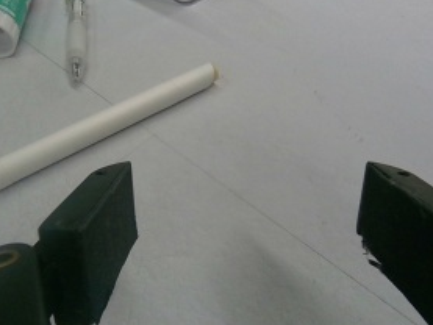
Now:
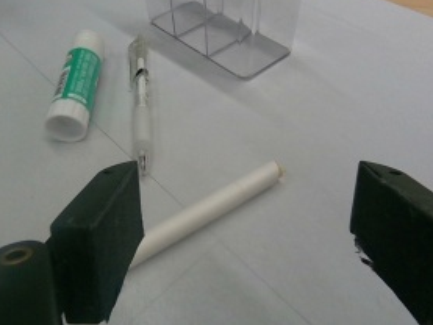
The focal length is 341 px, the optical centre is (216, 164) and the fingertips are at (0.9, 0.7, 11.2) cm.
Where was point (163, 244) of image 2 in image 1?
[94, 138]
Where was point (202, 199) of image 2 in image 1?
[134, 95]
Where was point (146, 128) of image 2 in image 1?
[81, 40]
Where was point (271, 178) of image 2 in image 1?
[206, 80]
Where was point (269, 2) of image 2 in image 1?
out of view
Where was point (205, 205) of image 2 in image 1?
[137, 99]
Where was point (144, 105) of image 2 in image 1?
[79, 21]
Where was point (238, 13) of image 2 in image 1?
out of view
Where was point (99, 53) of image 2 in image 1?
out of view
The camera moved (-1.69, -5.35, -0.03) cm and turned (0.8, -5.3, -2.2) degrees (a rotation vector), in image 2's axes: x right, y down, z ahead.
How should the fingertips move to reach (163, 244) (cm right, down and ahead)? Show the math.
In image 1: (94, 138)
Lens distortion: small
With the camera's turn undone = (94, 138) rotated by (-0.8, 5.3, 2.2) degrees = (130, 140)
Shift in y = 140 − 244 = -104 px
Pixels from centre = 140 − 164 = -24 px
Depth = (focal length × move down − pixels from centre × move ahead) / shift = (341 × (-5.35) − (-24) × (-0.03)) / (-104) = (-1824.35 − 0.72) / (-104) = -1825.07 / (-104) = 17.5 cm
Right of the camera = (x − centre x) × depth / focal length = (163 − 216) × 17.5 / 341 = -2.7 cm
Down from the camera = (y − centre y) × depth / focal length = (244 − 164) × 17.5 / 341 = 4.1 cm
Offset = (right, down, depth) − fingertips = (-2.7, 4.1, 17.5) − (0.9, 0.7, 11.2) = (-3.6, 3.4, 6.3) cm
Would closing now pinch that exact spot? no
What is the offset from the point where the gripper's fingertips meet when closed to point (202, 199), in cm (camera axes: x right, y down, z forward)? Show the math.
In image 1: (134, 95)
Lens distortion: small
With the camera's turn undone = (134, 95) rotated by (-0.8, 5.3, 2.2) degrees = (169, 99)
Shift in y = 99 − 199 = -100 px
Pixels from centre = 99 − 164 = -65 px
Depth = (focal length × move down − pixels from centre × move ahead) / shift = (341 × (-5.35) − (-65) × (-0.03)) / (-100) = (-1824.35 − 1.95) / (-100) = -1826.3 / (-100) = 18.3 cm
Right of the camera = (x − centre x) × depth / focal length = (202 − 216) × 18.3 / 341 = -0.8 cm
Down from the camera = (y − centre y) × depth / focal length = (199 − 164) × 18.3 / 341 = 1.9 cm
Offset = (right, down, depth) − fingertips = (-0.8, 1.9, 18.3) − (0.9, 0.7, 11.2) = (-1.7, 1.2, 7.1) cm
Would closing now pinch that exact spot? no
